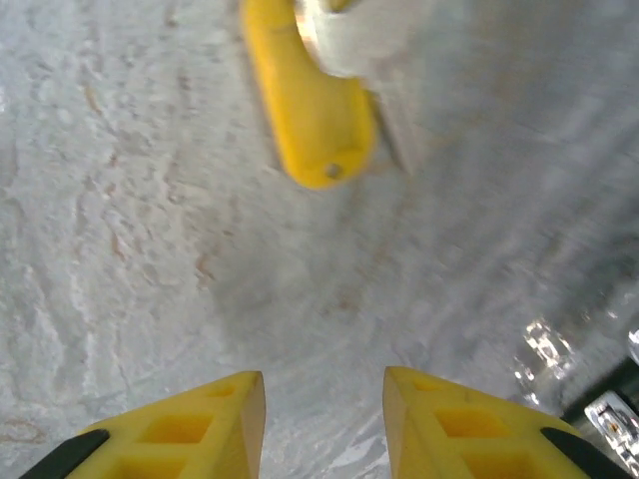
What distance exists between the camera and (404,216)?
0.111m

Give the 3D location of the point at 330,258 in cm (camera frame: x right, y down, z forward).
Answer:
(0.3, 0.6, 11.4)

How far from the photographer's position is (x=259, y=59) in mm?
72

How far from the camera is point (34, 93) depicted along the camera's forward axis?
0.219 feet

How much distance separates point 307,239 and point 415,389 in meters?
0.047

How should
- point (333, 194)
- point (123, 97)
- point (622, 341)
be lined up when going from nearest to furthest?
point (123, 97) → point (333, 194) → point (622, 341)

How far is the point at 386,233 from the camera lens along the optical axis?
0.113 meters

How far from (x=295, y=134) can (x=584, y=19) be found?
71 millimetres

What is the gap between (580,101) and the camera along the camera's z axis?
0.335 feet

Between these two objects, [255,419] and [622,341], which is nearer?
[255,419]

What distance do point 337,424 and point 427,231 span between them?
11.8cm

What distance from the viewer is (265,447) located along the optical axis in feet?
0.595

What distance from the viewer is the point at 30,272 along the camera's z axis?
89 millimetres

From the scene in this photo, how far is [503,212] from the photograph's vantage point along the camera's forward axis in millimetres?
122

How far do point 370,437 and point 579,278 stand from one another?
0.132 metres

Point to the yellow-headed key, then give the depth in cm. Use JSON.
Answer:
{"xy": [308, 96], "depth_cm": 7.8}

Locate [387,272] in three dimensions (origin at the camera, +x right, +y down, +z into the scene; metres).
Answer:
(0.021, 0.011, 0.125)

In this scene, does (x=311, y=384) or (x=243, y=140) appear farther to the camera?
(x=311, y=384)
